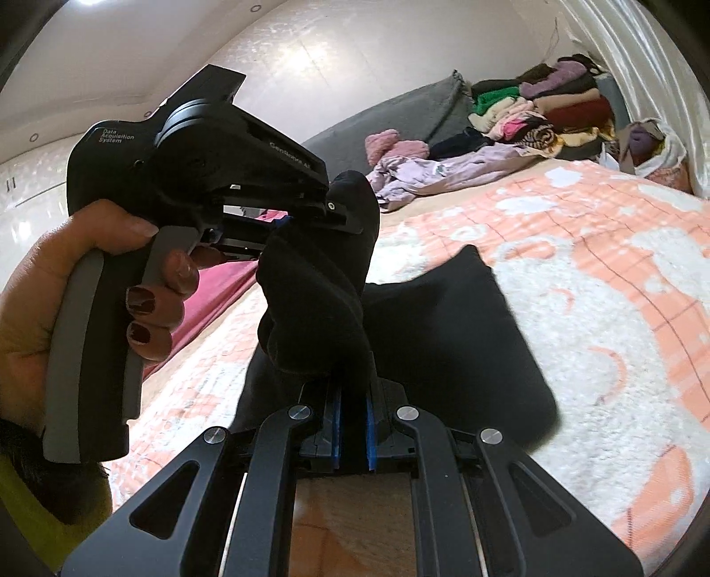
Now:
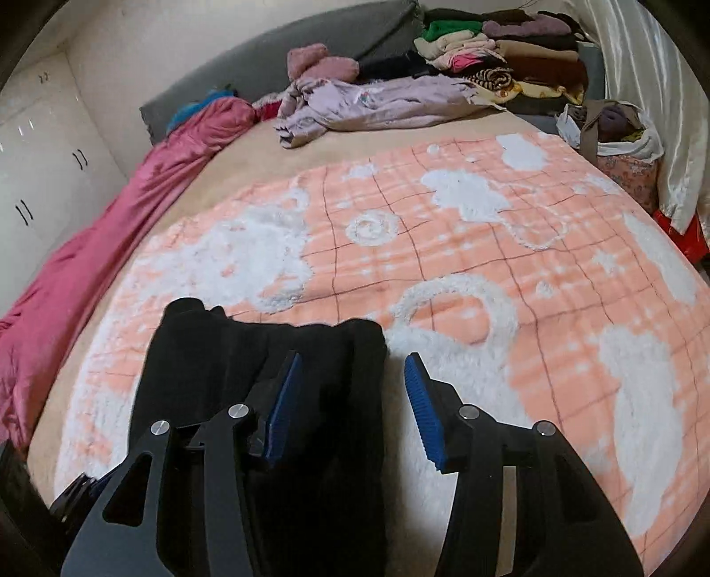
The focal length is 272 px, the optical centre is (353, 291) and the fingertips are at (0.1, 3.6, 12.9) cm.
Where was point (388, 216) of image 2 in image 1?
[479, 226]
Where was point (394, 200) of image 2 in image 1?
[480, 219]
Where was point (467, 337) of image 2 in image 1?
[543, 256]
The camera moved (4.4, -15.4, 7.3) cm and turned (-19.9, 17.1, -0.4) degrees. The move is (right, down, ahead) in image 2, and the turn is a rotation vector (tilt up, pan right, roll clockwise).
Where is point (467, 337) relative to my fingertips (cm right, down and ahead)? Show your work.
Match in image 1: (543, 256)
Lens distortion: large, but it mostly cancels out here
Corrected for the turn = (543, 256) rotated by (19.9, -17.1, 0.4) degrees = (453, 165)
Disparity in y = 165 - 337 = -172 px
Pixels from centre = 165 - 291 = -126 px
Depth = (focal length * move down - pixels from centre * move ahead) / disparity = (272 * (-15.4) - (-126) * 7.3) / (-172) = (-4188.8 - (-919.8)) / (-172) = -3269 / (-172) = 19.0 cm
Right of the camera ~ 8.6 cm
Down from the camera ~ 3.5 cm
Offset = (right, down, depth) - fingertips = (8.6, 3.5, 19.0) - (0.1, 3.6, 12.9) = (8.5, -0.1, 6.1) cm
Would the fingertips close on that exact spot? no
